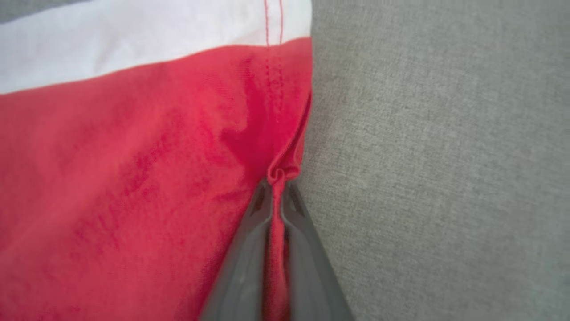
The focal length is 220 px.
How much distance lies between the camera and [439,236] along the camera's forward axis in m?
0.082

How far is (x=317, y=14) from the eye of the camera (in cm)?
9.7

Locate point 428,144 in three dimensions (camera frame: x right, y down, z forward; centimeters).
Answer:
(5.6, -1.3, 8.4)

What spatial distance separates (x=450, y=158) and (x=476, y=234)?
31 millimetres

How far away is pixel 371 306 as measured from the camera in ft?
0.273

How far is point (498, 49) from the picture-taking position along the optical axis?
8.9cm

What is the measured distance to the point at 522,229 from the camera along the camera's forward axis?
8.1cm

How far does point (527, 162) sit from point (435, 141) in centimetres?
3.9

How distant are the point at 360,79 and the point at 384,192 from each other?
48 mm

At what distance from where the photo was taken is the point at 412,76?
8.9cm

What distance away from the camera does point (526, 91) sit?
0.084 metres

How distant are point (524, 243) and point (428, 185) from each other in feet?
0.149

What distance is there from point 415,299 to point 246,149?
90 millimetres

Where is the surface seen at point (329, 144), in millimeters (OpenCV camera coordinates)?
(17, -13, 86)

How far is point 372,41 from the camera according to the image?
3.69 inches

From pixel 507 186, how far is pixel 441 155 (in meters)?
0.029

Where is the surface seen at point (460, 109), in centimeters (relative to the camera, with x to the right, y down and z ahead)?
(7.0, -2.7, 8.5)

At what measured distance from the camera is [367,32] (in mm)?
95
